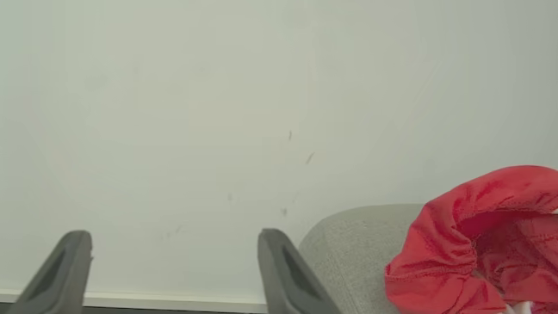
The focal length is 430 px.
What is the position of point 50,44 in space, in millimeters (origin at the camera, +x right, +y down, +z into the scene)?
(-332, -170, 593)

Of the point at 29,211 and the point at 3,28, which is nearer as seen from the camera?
the point at 3,28

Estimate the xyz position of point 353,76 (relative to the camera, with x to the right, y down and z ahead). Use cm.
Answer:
(10.0, -11.1, 65.0)

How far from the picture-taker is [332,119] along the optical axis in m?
0.664

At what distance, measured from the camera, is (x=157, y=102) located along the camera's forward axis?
63.1 centimetres

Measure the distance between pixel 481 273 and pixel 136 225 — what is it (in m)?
0.515

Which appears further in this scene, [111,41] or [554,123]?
[554,123]

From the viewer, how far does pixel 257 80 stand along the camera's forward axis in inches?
25.14

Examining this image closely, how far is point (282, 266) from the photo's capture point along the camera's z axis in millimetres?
98

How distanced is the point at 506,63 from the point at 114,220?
2.059 ft

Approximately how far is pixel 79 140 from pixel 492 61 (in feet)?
1.993

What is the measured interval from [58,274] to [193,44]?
22.10 inches

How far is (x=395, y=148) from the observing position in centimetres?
68.7

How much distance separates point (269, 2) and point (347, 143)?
230 millimetres

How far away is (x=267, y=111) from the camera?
65.2 cm

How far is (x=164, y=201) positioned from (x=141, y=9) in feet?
0.948

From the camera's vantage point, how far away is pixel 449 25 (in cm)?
64.3

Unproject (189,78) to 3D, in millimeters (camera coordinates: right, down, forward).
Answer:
(-131, -115, 628)

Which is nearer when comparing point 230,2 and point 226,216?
point 230,2

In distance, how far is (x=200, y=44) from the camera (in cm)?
61.6

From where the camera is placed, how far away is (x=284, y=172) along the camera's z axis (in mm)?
682
